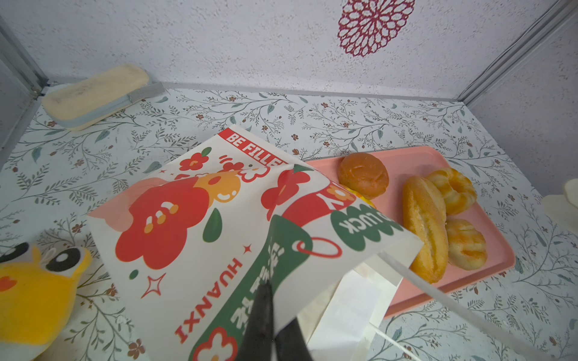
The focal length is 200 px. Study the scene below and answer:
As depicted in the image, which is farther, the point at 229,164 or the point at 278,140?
the point at 278,140

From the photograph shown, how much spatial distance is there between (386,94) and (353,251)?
2.289 ft

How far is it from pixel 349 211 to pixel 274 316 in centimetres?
6.9

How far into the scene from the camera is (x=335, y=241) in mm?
99

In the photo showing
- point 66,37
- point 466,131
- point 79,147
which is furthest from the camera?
point 466,131

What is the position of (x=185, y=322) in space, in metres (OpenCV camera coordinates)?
(-0.050, 0.078, 0.118)

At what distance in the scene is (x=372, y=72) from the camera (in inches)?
22.68

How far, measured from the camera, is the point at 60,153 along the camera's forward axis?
1.149 ft

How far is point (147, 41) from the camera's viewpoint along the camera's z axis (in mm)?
428

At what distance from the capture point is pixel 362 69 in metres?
0.564

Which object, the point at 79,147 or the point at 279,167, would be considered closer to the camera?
the point at 279,167

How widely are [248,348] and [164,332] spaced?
0.083 meters

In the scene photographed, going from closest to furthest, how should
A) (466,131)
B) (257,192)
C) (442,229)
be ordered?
(257,192)
(442,229)
(466,131)

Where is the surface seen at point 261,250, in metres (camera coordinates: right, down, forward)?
(-0.008, 0.044, 0.134)

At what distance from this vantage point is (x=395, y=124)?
21.32 inches

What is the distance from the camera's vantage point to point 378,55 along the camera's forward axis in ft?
1.760

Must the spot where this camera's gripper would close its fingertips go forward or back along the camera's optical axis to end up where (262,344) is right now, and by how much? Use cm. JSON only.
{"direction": "back", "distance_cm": 3.1}

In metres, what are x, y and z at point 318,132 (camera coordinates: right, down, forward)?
(0.108, -0.104, 0.480)

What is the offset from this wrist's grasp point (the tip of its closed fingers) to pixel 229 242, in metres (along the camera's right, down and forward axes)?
(-0.031, -0.008, 0.053)

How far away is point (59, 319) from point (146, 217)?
0.541 ft

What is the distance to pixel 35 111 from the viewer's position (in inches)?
15.12

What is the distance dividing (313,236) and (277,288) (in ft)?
0.100

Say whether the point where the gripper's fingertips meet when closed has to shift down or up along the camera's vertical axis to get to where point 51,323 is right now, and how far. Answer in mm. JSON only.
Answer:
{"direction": "down", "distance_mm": 84}

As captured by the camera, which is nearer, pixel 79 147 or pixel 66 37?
pixel 79 147

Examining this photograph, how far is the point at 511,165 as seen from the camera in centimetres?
53.6

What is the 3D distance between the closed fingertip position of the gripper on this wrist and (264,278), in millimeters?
10

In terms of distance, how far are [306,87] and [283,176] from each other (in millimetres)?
478
